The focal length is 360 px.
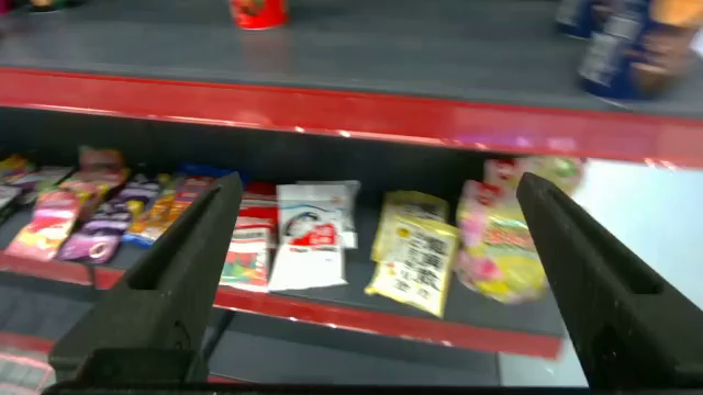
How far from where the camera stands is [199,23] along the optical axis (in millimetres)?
488

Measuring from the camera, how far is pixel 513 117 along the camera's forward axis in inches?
12.46

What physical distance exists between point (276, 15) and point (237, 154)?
1.462 ft

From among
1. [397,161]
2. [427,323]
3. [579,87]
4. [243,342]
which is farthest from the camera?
[243,342]

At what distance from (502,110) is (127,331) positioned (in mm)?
320

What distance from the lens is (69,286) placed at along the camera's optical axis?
111.7 centimetres

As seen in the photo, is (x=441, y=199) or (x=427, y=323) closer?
(x=427, y=323)

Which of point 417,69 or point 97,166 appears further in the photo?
point 97,166

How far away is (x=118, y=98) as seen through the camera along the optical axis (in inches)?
14.51

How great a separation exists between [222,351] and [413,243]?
64.3 centimetres

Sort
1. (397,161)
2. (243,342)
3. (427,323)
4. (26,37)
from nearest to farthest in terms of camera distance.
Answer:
(26,37) → (427,323) → (397,161) → (243,342)

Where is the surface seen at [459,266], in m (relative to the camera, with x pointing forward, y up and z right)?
(0.664, -0.125, 0.200)

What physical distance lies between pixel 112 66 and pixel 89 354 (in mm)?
404

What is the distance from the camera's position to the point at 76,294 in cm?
110.2

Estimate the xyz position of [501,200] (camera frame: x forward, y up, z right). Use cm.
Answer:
(57.0, -0.3, 23.8)

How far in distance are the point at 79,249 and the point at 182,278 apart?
2.711 feet

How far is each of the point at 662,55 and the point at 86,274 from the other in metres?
0.932

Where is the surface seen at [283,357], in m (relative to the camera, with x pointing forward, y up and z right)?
(0.969, -0.428, -0.181)

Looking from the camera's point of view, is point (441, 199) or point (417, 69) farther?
point (441, 199)

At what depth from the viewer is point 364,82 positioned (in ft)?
1.122

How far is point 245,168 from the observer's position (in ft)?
2.830

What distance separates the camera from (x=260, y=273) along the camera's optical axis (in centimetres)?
67.3

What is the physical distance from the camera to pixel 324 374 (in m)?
0.937
